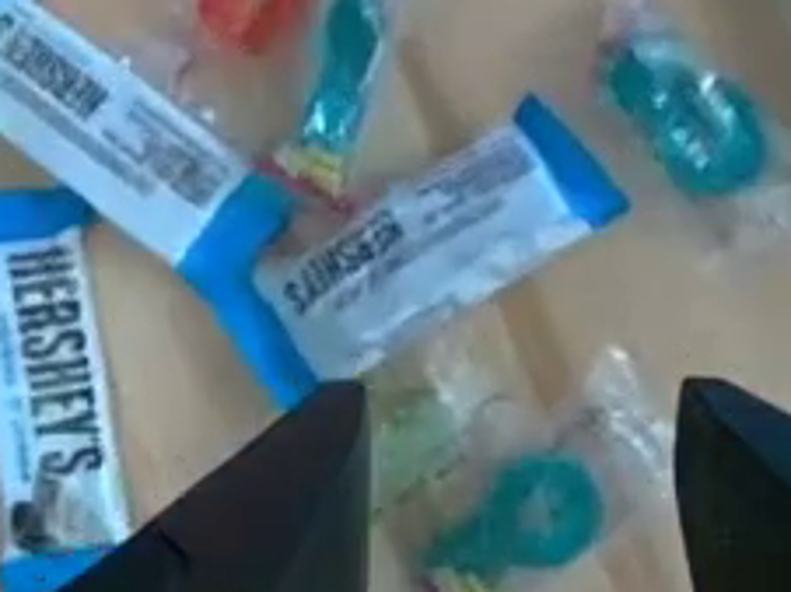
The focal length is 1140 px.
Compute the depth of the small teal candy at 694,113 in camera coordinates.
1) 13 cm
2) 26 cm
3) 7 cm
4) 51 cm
2
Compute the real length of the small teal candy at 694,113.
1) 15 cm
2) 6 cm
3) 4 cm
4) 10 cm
3
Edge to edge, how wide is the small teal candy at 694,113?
2 cm
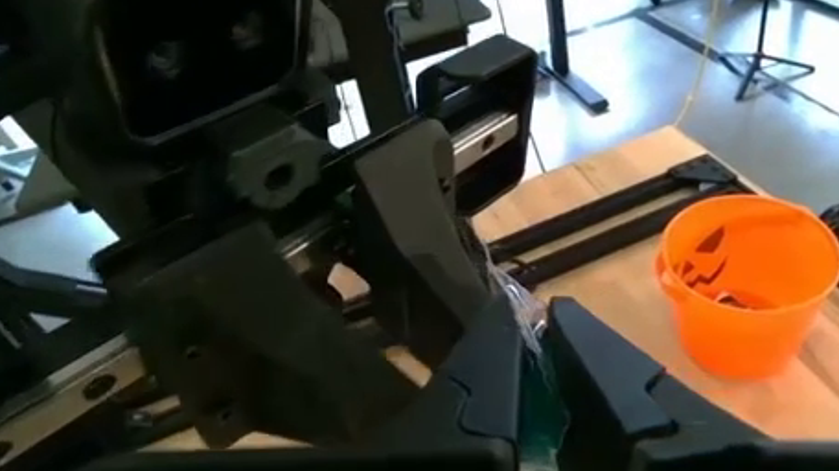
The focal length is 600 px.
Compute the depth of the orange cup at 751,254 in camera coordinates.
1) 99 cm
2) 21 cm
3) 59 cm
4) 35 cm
3
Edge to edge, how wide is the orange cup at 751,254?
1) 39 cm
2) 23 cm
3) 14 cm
3
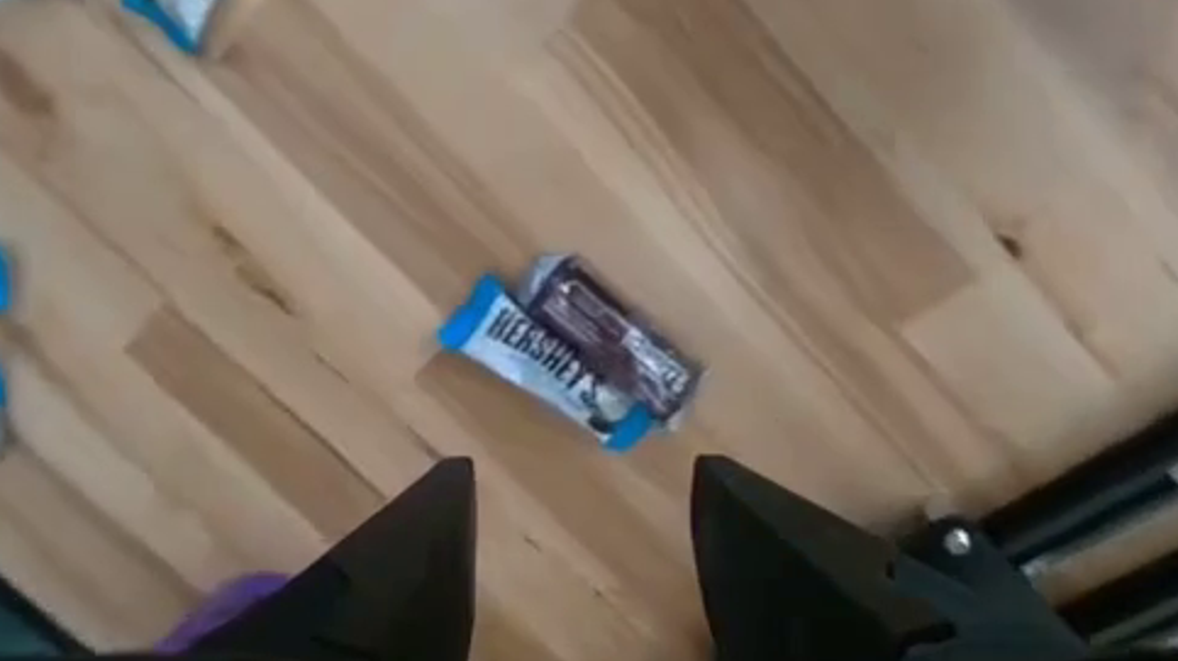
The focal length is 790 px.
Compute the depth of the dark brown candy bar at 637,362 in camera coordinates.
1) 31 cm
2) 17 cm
1
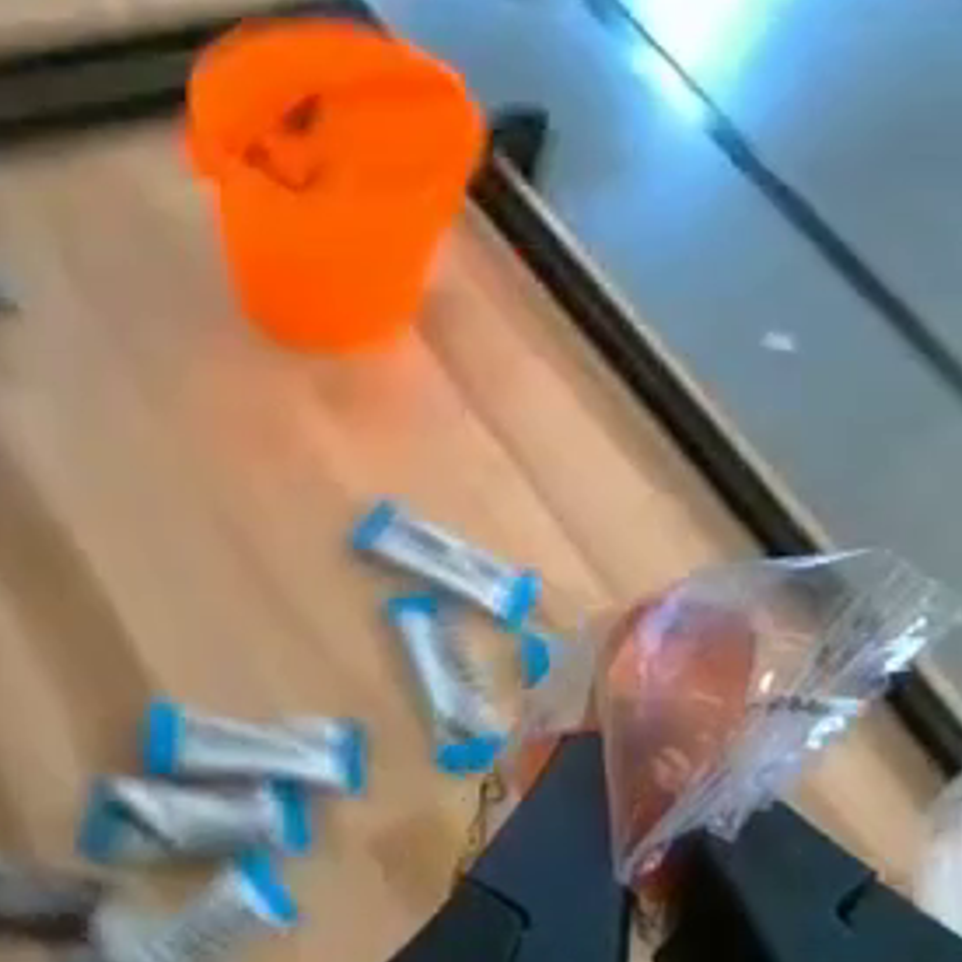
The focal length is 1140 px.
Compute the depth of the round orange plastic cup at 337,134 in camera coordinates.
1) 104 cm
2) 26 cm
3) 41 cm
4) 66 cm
4
